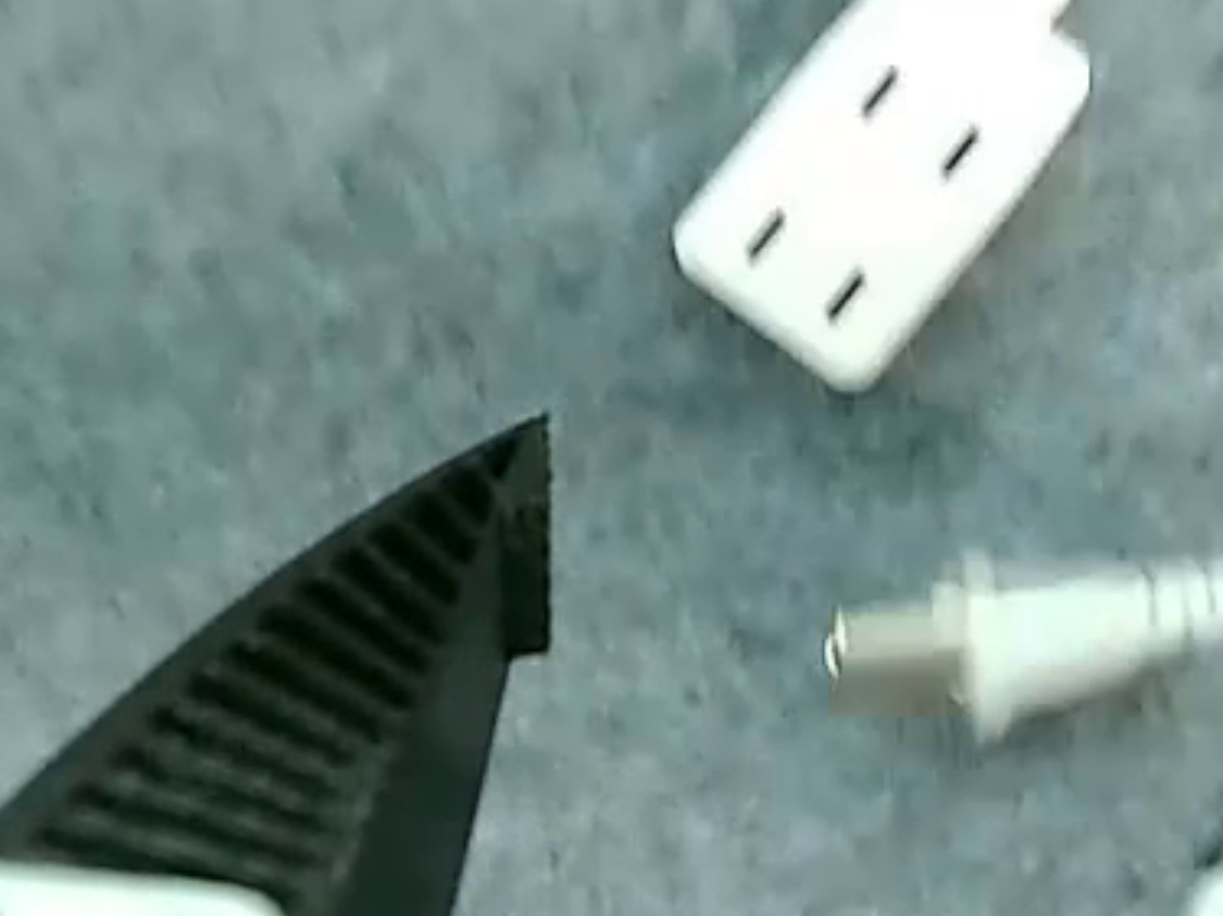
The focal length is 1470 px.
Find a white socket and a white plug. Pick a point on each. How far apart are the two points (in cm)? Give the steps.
White socket: pixel (885, 203), depth ≈ 17.3 cm
White plug: pixel (1048, 640), depth ≈ 17.8 cm
Offset across the image ≈ 5.6 cm
Depth offset = 17.8 - 17.3 = 0.5 cm
Distance = sqrt(offset across the image^2 + depth offset^2) = sqrt(5.6^2 + 0.5^2) = 5.6 cm
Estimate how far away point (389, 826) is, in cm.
9.1
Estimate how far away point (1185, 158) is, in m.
0.187
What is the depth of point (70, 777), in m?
0.086
